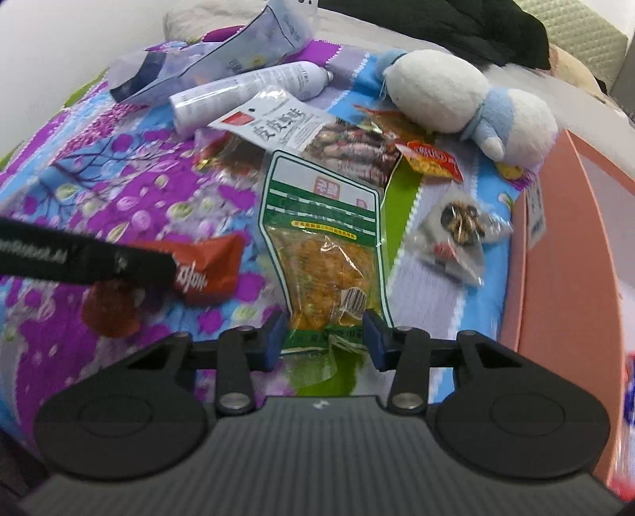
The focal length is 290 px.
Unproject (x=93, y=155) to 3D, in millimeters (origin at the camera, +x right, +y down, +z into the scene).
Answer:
(-256, -100, 246)

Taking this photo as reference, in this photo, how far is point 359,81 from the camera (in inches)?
15.08

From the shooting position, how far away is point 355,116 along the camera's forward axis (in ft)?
1.152

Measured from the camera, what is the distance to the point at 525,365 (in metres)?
0.061

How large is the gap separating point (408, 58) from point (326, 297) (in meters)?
0.315

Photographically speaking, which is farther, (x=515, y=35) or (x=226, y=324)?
(x=515, y=35)

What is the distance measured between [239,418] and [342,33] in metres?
0.590

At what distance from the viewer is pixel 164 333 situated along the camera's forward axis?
169mm

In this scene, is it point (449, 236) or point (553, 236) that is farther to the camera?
point (449, 236)

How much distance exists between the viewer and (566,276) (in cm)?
13.5

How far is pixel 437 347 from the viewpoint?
0.086 metres

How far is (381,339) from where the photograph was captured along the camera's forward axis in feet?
0.322

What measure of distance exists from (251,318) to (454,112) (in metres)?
0.295

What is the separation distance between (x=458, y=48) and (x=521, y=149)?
36.8 centimetres

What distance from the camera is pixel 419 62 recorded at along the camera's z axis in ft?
0.944

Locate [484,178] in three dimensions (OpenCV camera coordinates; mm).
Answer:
(194, -78, 308)

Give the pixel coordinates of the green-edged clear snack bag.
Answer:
(330, 246)

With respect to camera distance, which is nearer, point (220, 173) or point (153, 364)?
point (153, 364)
